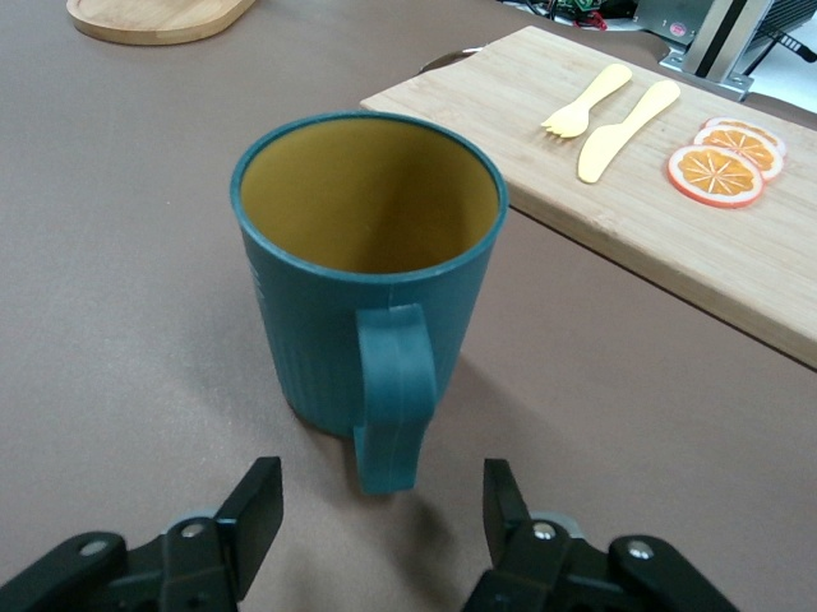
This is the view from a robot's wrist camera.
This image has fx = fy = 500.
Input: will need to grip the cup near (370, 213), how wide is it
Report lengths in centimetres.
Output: It measures about 7.1 centimetres.
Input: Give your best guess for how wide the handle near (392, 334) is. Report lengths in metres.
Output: My estimate is 0.018 metres.
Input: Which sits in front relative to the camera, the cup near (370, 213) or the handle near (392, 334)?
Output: It's the handle.
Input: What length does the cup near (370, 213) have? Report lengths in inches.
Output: I'd say 4.5 inches.
